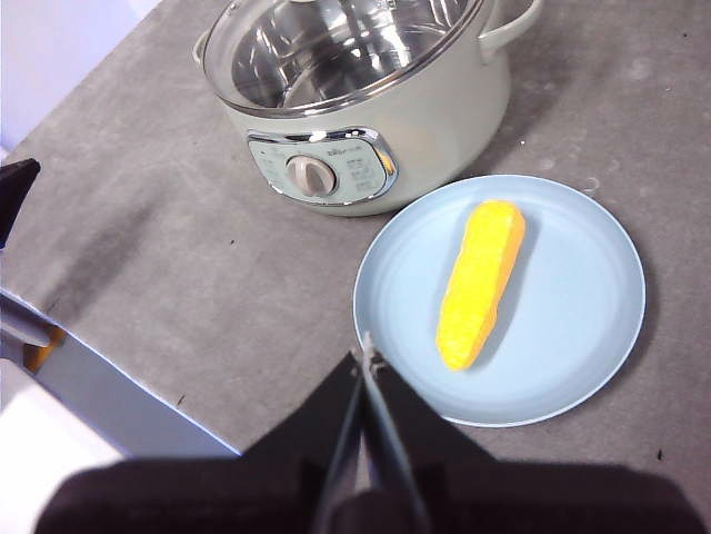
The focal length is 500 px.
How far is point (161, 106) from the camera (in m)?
0.68
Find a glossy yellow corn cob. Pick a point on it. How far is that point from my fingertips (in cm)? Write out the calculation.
Where the fingertips would meet: at (363, 362), depth ≈ 13.4 cm
Glossy yellow corn cob: at (494, 230), depth ≈ 35.8 cm
Forward = object depth - fingertip depth = 35.8 - 13.4 = 22.4 cm
Right of the fingertips ≈ 9.3 cm
Down from the fingertips ≈ -5.1 cm
Distance = √(forward² + right² + down²) = √(22.4² + 9.3² + (-5.1)²) = 24.8 cm
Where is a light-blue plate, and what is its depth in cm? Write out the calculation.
Location: (571, 306)
Edge pixels: (406, 207), (603, 384)
Span in pixels = √((603 - 406)² + (384 - 207)²) = 265 px
True span ≈ 19.6 cm
Depth = focal length × true span / span in pixels = 500 × 19.6 / 265 = 37.0 cm
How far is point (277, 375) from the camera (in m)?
0.40
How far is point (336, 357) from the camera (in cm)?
39.2
